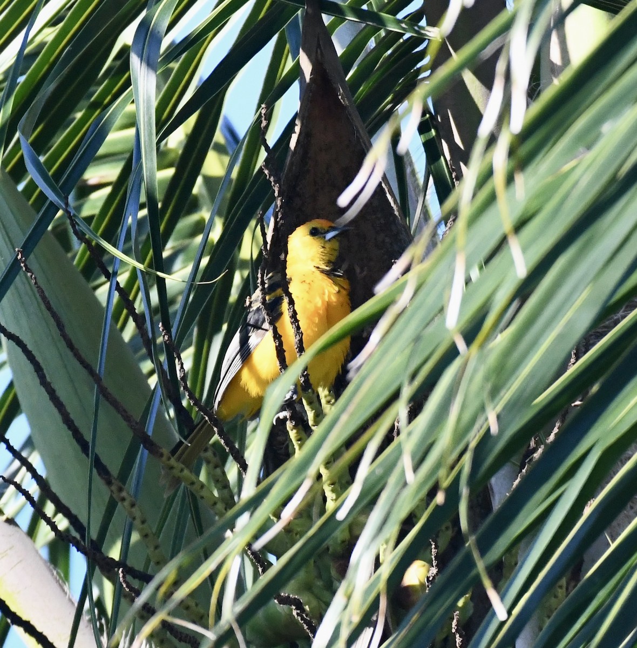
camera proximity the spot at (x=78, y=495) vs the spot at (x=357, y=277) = the spot at (x=78, y=495)
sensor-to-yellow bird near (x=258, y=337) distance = 89cm
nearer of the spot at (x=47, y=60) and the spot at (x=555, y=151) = the spot at (x=555, y=151)
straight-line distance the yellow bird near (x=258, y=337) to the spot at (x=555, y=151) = 51cm
